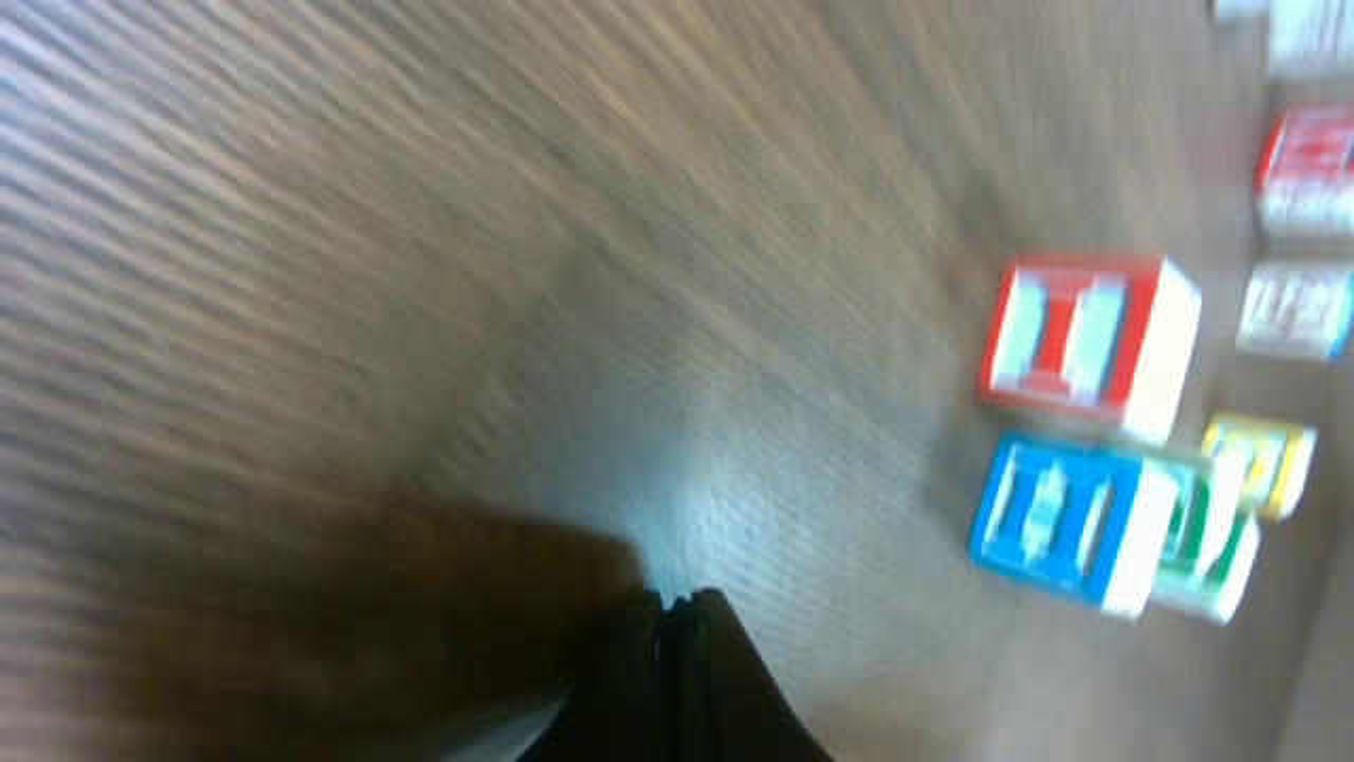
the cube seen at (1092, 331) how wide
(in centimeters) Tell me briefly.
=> In reality, the cube seen at (1092, 331) is 3.8cm wide.
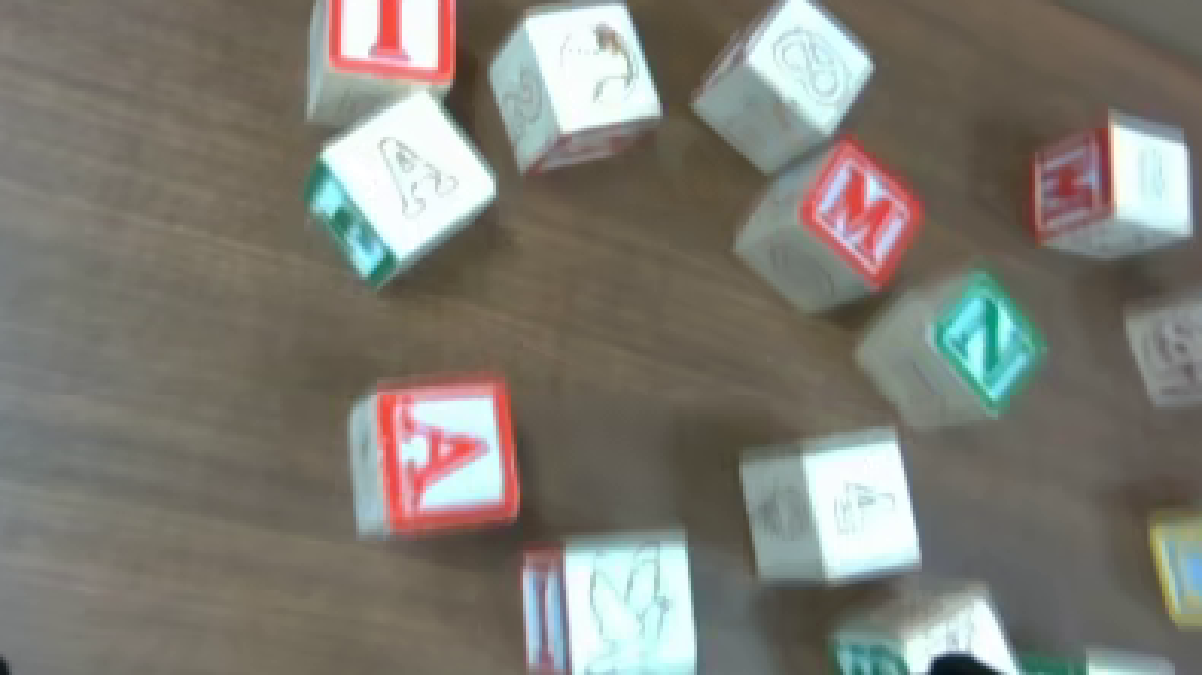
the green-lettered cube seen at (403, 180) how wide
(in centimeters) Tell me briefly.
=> In reality, the green-lettered cube seen at (403, 180) is 3.8cm wide.
